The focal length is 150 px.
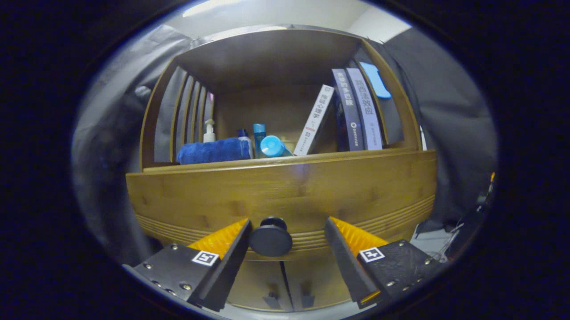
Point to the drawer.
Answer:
[285, 196]

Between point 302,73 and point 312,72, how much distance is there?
38 mm

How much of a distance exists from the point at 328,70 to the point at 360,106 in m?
0.296

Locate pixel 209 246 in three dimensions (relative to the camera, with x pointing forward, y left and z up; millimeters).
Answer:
(83, 60, -70)

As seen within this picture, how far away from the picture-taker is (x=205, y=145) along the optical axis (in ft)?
0.934

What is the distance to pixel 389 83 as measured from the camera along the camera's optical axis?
0.210 meters

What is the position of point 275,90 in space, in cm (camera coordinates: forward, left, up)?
(52.8, 5.6, 35.8)

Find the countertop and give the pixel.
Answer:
(285, 160)

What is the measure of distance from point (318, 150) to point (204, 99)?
0.482 metres

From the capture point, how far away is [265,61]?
1.156ft

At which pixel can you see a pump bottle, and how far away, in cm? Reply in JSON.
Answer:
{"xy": [209, 131], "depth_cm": 44.0}

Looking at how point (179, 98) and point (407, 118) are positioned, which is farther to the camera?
point (179, 98)

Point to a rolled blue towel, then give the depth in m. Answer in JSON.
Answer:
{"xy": [214, 151], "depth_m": 0.286}

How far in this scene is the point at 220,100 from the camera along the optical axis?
20.32 inches

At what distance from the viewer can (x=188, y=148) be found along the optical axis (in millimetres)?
267

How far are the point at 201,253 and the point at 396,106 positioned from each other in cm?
38.5

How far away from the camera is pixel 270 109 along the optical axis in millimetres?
528

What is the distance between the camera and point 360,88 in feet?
0.870

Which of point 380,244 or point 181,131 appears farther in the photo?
point 181,131

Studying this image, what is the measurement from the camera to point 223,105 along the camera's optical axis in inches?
20.38

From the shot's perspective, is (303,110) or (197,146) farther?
(303,110)
